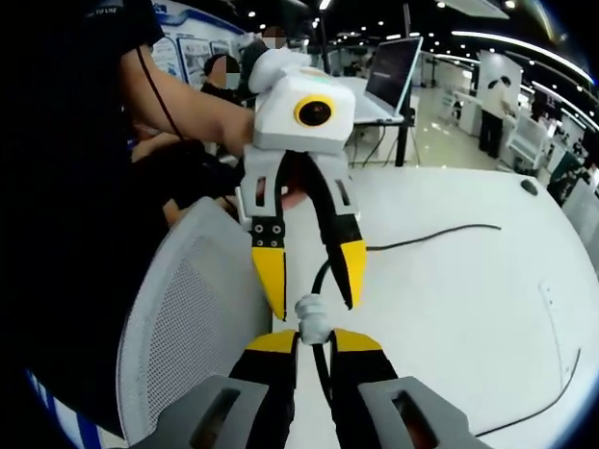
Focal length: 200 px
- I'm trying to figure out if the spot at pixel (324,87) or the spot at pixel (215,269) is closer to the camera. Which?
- the spot at pixel (324,87)
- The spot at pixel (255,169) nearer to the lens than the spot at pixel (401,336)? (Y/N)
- Y
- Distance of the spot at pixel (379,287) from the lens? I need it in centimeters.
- ~29 centimetres
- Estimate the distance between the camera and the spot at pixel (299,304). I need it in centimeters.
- ~12 centimetres
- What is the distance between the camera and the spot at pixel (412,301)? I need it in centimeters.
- ~26 centimetres
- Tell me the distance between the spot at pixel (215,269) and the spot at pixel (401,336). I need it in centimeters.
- ~28 centimetres
